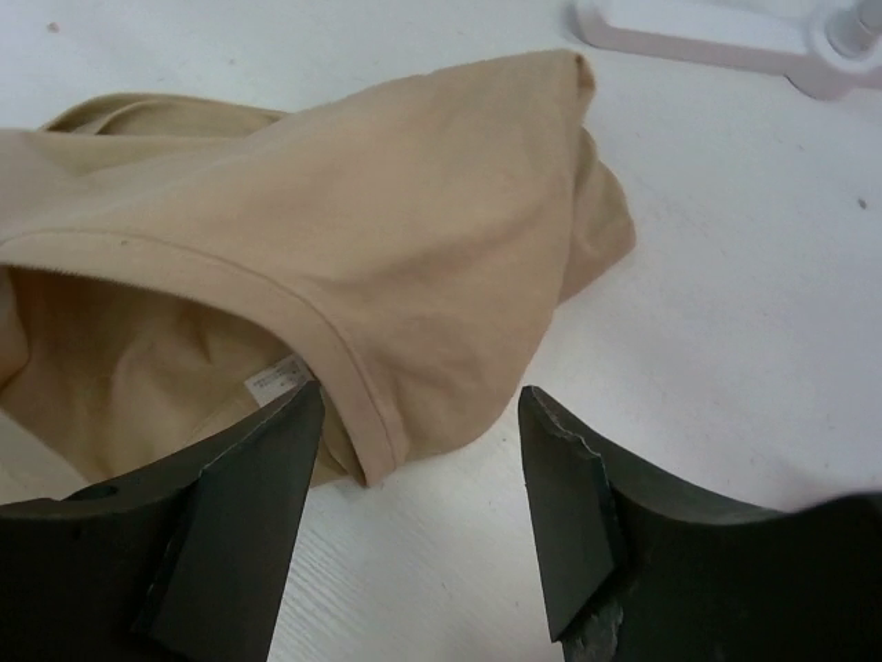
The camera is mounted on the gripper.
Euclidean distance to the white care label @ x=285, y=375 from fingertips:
0.146 m.
